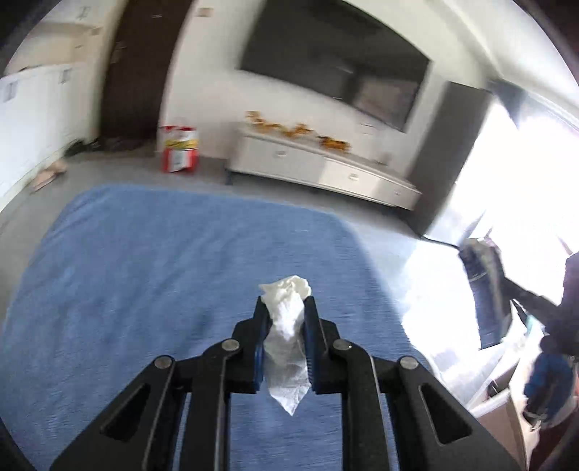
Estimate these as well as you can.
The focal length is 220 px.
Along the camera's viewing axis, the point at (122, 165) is 1.3 m out.
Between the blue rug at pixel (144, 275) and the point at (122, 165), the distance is 1.7 m.
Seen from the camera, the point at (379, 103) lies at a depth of 1.5 m.
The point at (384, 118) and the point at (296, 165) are 1.0 m apart.
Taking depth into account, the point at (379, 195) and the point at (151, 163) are 2.0 m apart.
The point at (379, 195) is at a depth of 1.9 m.
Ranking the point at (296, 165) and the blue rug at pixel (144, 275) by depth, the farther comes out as the point at (296, 165).
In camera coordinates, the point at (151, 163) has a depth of 1.4 m.
